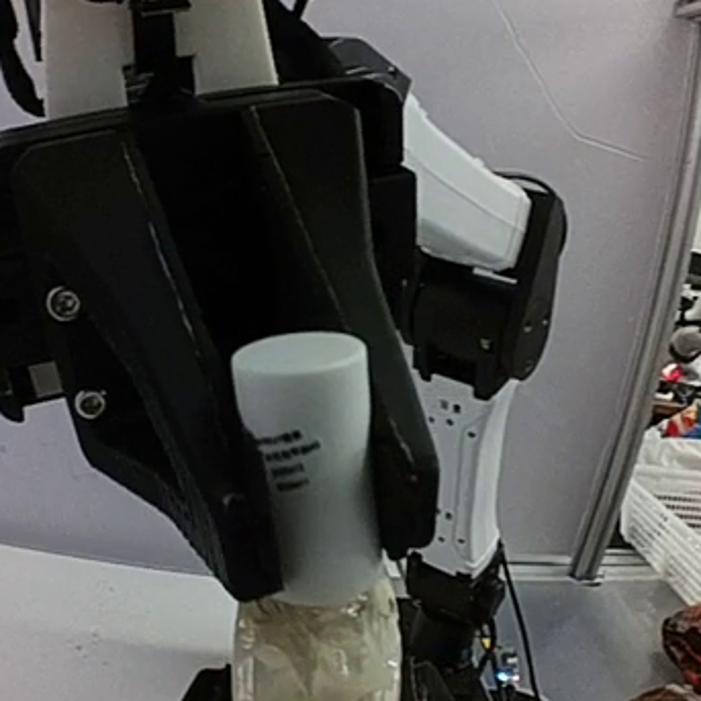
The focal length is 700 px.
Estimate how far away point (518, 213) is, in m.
0.413
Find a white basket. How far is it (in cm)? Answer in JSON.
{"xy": [650, 522], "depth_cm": 88.8}
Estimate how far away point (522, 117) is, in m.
0.701
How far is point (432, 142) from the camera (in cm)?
32.7
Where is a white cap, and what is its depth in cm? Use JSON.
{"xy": [305, 381], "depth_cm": 7.4}
